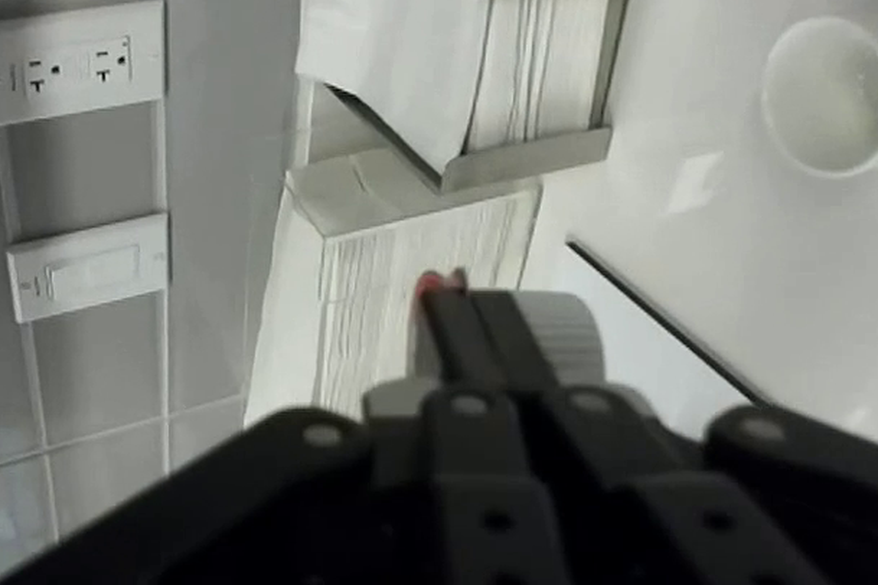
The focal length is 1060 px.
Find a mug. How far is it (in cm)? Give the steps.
Location: (857, 75)
Edges: (866, 17), (871, 167)
Span in pixels = sqrt((871 - 866)**2 + (167 - 17)**2) = 150 px
True span ~ 5.6 cm
Distance from the camera = focal length * true span / span in pixels = 1060 * 5.6 / 150 = 39.6 cm
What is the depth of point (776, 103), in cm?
42.6
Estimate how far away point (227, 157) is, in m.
0.74
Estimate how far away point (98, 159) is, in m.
0.69
